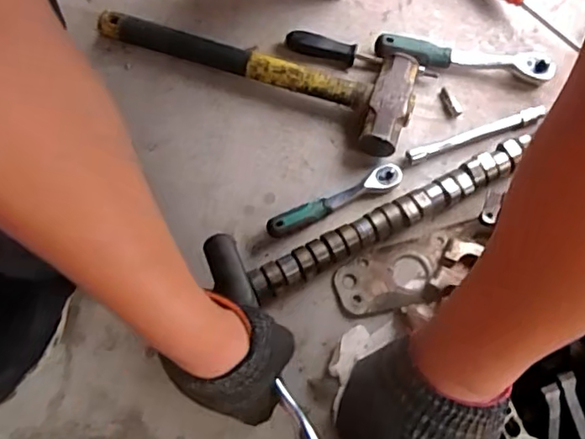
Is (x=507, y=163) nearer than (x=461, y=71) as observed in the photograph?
Yes

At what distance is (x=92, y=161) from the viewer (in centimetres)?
27.3

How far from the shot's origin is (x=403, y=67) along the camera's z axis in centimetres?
61.3

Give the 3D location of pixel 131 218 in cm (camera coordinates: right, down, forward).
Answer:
(-8.6, -0.1, 30.1)

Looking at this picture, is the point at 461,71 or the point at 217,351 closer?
the point at 217,351

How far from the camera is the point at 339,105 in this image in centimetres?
62.5

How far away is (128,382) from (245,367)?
7.91 inches

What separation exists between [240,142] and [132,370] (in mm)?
260

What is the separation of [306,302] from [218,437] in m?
0.150

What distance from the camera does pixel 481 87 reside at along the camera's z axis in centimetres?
65.5

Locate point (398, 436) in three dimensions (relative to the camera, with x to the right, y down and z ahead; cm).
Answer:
(7.0, 14.2, 37.1)

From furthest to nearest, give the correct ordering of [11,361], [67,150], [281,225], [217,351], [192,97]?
1. [192,97]
2. [281,225]
3. [11,361]
4. [217,351]
5. [67,150]

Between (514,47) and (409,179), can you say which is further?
(514,47)

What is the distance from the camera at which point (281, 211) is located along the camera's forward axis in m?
0.592

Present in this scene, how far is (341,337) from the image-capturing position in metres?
0.550

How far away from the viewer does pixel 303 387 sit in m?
0.537

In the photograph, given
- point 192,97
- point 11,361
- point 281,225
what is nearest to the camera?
point 11,361

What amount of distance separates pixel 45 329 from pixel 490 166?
0.461 meters

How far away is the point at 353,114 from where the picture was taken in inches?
25.13

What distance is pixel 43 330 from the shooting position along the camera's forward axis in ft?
1.650

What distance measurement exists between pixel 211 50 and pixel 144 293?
1.326 feet

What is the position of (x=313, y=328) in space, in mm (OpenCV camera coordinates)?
(20, 107, 557)

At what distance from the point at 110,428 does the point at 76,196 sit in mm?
323
